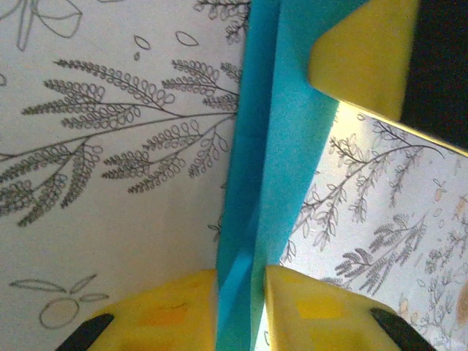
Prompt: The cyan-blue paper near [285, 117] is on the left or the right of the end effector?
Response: right

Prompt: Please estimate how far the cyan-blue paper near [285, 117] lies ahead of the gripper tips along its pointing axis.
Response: 3.1 cm

